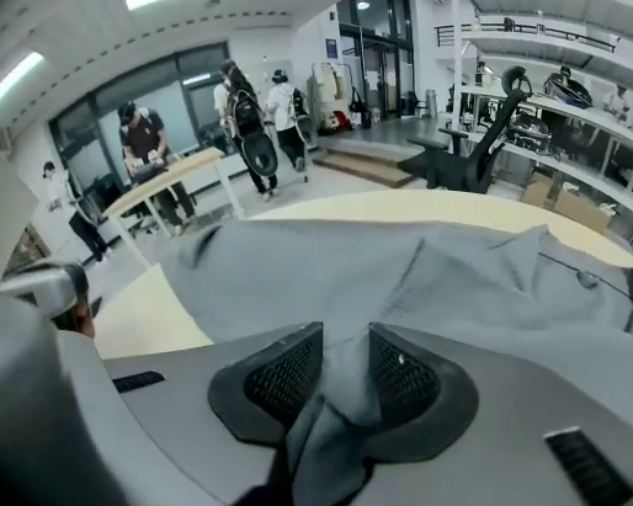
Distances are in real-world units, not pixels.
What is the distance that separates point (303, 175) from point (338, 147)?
878 millimetres

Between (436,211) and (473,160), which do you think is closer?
(436,211)

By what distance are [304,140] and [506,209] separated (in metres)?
2.889

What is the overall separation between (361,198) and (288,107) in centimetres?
277.4

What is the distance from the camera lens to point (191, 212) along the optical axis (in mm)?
2108

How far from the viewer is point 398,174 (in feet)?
6.141

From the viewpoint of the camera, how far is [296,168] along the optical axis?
2.775 meters

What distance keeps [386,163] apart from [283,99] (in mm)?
1693

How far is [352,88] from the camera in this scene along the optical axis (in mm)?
3252

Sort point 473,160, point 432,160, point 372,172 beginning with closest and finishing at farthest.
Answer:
point 473,160, point 432,160, point 372,172

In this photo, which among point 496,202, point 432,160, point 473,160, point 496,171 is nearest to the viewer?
point 496,202

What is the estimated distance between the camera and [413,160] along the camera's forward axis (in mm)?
1060

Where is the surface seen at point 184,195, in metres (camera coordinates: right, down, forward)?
(-1.566, -0.637, 1.925)

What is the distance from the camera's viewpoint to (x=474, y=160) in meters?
0.702

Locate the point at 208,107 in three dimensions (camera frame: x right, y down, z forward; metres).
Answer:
(-2.037, -2.534, 2.605)

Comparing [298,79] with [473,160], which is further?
[298,79]

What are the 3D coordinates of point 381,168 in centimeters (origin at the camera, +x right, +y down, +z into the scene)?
(78.8, -105.4, 207.1)

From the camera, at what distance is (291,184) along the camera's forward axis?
2483 millimetres

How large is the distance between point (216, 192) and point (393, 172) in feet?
8.912

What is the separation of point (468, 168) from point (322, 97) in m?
3.558

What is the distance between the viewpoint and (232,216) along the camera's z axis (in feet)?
6.914

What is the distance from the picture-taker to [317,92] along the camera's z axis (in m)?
2.953

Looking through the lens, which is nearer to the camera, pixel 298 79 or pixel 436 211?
pixel 436 211
